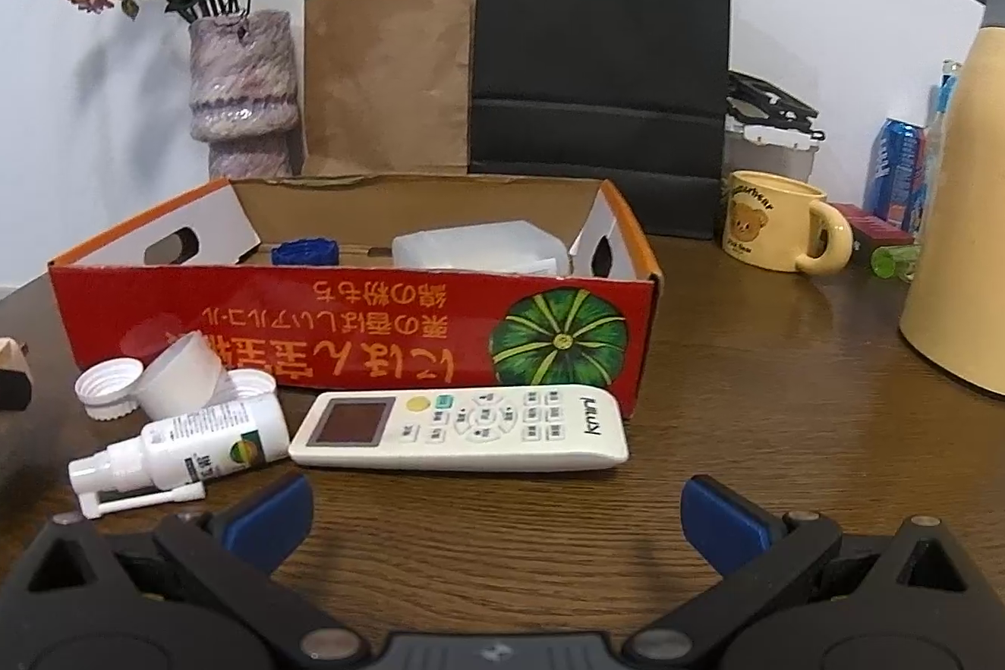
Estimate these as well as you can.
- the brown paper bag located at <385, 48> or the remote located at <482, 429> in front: the remote
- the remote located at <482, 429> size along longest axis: 13.3 cm
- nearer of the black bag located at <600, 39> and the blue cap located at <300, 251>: the blue cap
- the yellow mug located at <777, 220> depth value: 44.9 cm
